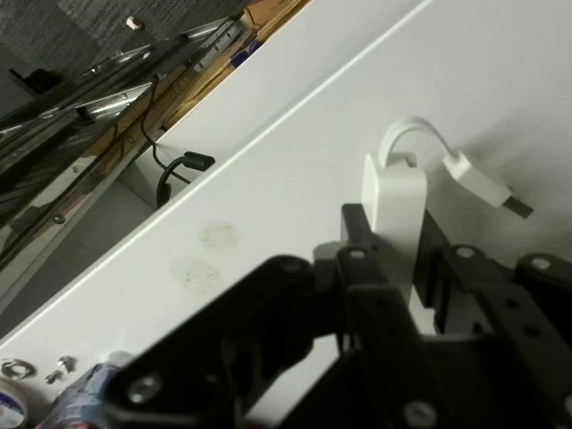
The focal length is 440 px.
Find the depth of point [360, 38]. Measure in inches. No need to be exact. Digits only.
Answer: 18
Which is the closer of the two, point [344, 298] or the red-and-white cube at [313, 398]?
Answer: Not found
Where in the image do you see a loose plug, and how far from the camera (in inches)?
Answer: [480, 181], 6in
